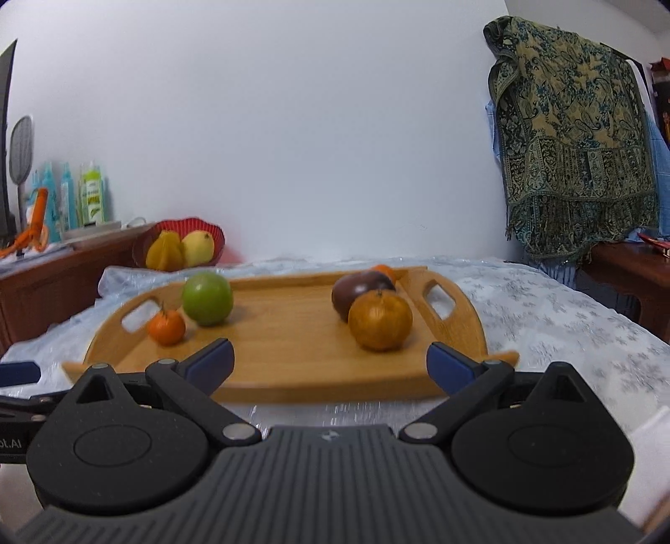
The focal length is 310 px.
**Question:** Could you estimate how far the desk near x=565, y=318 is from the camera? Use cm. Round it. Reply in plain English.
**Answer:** About 29 cm.

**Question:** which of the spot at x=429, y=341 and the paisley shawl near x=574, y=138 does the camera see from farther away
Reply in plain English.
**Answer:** It would be the paisley shawl near x=574, y=138.

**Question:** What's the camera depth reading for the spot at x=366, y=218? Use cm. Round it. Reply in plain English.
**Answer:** Somewhere near 76 cm.

